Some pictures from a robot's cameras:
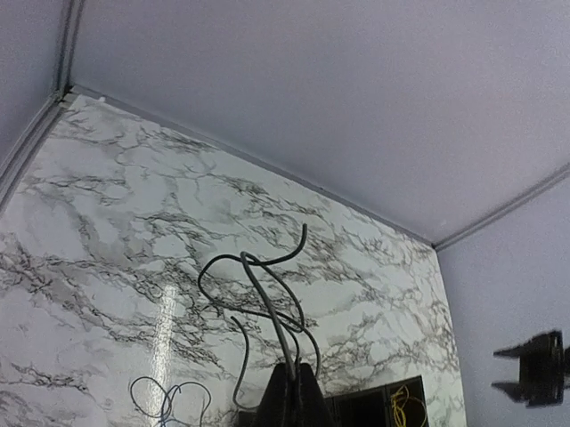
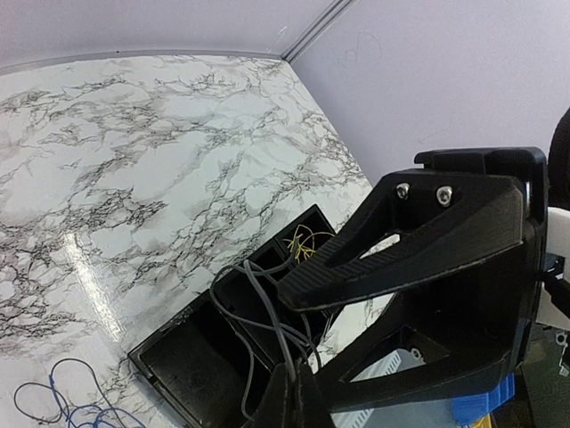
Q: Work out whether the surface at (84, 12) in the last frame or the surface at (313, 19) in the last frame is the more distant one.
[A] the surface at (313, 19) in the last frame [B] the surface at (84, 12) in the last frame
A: [A] the surface at (313, 19) in the last frame
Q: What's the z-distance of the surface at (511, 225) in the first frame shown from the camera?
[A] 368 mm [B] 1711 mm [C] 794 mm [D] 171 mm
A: [C] 794 mm
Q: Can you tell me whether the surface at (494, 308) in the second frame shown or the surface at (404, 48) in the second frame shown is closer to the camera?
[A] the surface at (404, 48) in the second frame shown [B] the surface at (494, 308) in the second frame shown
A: [B] the surface at (494, 308) in the second frame shown
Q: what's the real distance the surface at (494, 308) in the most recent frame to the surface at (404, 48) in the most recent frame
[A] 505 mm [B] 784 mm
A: [B] 784 mm
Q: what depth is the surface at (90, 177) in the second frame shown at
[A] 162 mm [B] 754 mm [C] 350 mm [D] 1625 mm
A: [C] 350 mm
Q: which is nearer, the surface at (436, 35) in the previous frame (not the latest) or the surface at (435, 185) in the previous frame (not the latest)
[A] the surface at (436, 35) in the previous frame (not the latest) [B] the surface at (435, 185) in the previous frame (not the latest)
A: [A] the surface at (436, 35) in the previous frame (not the latest)
